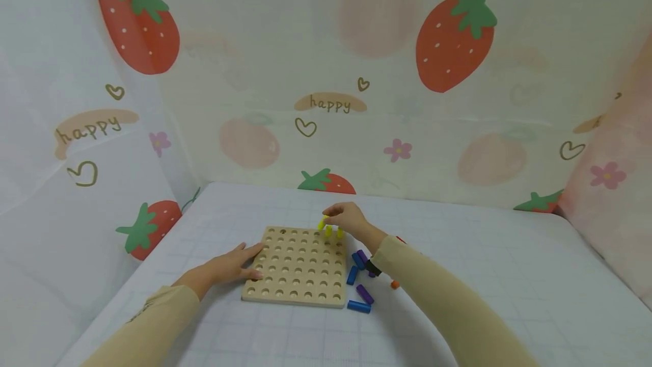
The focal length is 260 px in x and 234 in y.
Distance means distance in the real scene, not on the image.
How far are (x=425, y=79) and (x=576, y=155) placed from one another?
1.307 feet

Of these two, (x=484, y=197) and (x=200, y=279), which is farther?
(x=484, y=197)

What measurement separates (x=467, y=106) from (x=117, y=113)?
69.9cm

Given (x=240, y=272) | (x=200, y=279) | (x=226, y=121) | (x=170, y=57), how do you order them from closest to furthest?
(x=200, y=279), (x=240, y=272), (x=170, y=57), (x=226, y=121)

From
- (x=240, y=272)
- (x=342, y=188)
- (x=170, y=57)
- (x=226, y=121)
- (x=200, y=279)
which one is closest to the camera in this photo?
(x=200, y=279)

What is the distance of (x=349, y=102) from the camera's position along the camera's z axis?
58.2cm

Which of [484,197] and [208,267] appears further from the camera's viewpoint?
[484,197]

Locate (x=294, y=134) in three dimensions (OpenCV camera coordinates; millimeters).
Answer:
(-86, -136, 652)

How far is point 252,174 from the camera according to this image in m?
0.753

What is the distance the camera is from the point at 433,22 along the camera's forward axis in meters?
0.484

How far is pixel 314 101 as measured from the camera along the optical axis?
588 millimetres

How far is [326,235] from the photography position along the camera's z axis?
23.38 inches

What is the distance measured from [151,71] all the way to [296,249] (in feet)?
1.743

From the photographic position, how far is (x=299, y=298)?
483 mm

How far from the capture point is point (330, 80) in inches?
21.84

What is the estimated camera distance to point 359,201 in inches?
29.83

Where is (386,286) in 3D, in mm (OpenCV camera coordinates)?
(112, 225, 515)

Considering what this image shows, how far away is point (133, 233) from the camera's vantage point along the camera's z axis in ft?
1.873

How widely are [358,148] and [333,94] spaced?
162 mm

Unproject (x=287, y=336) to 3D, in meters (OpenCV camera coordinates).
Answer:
(-0.071, 0.283, 0.437)

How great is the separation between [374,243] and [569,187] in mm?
589

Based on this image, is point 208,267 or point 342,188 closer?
point 208,267

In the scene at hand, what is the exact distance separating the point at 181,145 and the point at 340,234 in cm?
48.8
